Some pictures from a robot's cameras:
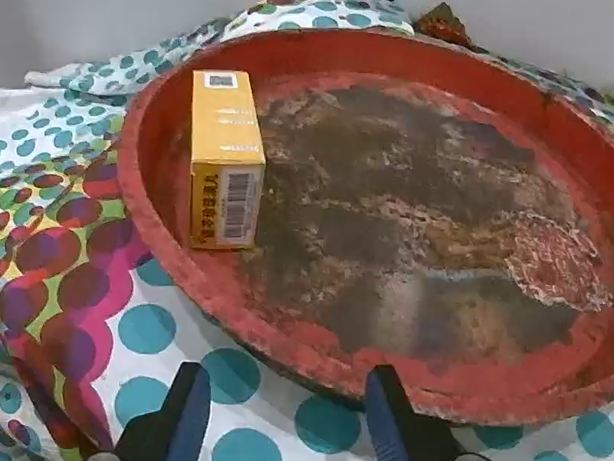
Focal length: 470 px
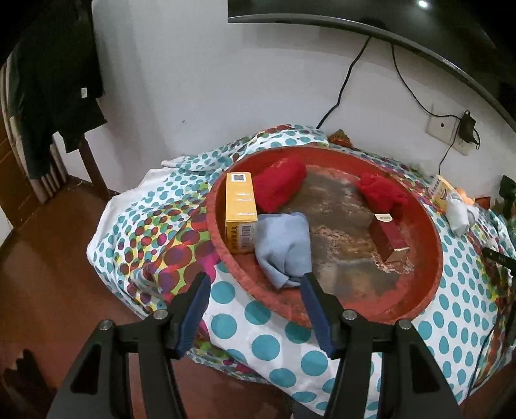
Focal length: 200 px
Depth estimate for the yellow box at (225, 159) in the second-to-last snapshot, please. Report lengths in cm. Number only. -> 18.7
